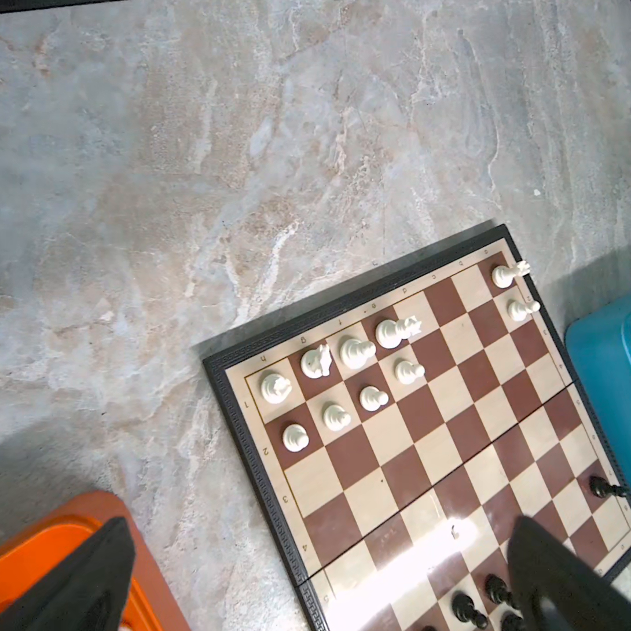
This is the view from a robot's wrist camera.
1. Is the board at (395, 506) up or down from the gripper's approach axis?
Down
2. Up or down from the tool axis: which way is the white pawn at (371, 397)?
Down
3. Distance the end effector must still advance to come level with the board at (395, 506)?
12.5 centimetres
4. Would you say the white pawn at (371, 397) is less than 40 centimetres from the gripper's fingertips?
Yes
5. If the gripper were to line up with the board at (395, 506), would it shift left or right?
Right
